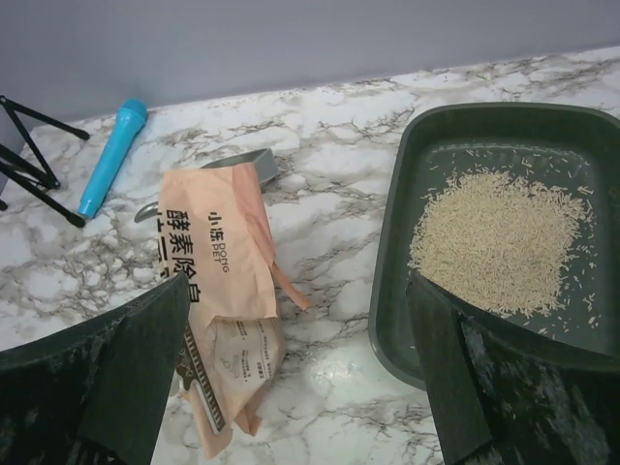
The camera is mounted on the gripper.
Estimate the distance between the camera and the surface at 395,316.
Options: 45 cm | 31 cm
45 cm

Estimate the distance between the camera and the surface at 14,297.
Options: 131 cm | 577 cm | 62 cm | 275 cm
62 cm

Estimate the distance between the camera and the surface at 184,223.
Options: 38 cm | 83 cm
38 cm

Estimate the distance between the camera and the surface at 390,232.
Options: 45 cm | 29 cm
45 cm

